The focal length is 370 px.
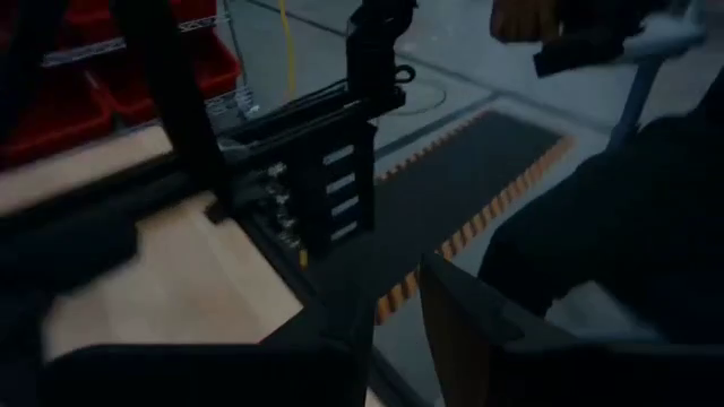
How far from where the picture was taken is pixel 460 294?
77mm

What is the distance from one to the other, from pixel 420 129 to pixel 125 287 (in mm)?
1924

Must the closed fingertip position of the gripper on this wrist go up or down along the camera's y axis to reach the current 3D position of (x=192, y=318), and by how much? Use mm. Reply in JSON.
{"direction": "down", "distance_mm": 66}

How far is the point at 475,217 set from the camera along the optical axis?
1494mm

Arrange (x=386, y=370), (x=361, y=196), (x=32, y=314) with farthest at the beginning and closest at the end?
(x=361, y=196), (x=386, y=370), (x=32, y=314)

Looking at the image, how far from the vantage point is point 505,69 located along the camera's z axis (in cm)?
270.3

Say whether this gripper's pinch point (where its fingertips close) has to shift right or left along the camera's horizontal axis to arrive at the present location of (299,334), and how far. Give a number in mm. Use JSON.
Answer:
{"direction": "left", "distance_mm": 21}

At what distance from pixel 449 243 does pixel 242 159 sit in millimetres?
1112

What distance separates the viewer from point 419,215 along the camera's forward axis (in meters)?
1.510

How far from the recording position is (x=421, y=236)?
1.415m

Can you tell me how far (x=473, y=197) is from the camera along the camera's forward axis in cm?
159.9

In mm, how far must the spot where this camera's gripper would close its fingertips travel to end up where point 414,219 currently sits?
1396

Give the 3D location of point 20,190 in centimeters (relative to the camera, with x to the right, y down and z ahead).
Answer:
(-38.4, -1.8, 40.5)

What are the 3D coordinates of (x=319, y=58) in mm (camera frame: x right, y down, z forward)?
(-333, -1092, 2682)

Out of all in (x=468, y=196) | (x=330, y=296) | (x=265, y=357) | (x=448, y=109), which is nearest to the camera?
(x=265, y=357)

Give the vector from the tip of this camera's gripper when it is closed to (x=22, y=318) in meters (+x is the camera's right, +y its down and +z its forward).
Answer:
(-0.164, 0.031, 0.053)

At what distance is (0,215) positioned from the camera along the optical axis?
1.129 feet

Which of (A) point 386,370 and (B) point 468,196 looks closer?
(A) point 386,370

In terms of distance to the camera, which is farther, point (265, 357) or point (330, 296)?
point (330, 296)

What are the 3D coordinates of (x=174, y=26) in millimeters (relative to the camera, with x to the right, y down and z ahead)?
(-150, -142, 286)

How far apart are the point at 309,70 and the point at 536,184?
5.450 ft

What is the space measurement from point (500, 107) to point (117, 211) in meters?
2.265

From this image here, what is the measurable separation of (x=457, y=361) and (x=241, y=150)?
0.365m

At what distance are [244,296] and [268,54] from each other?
261.7 centimetres

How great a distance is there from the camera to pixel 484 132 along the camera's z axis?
6.624 ft

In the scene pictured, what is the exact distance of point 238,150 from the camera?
39.3 cm

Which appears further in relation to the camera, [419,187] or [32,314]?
[419,187]
